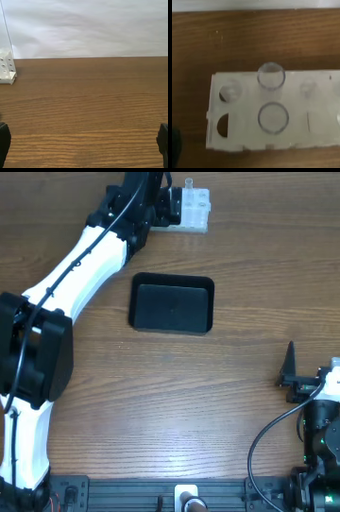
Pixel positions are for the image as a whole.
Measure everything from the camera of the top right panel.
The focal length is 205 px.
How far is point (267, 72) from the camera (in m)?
0.161
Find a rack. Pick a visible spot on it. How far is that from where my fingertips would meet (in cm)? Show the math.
Where the fingertips would meet: at (279, 137), depth ≈ 9.6 cm
Rack: at (327, 108), depth ≈ 15.4 cm
Ahead = object depth − fingertip depth = 15.4 − 9.6 = 5.8 cm
Right of the fingertips ≈ 3.7 cm
Down from the fingertips ≈ -0.1 cm
Total distance = √(ahead² + right² + down²) = √(5.8² + 3.7² + (-0.1)²) = 6.9 cm
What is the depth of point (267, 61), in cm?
26.7
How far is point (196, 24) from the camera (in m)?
0.288
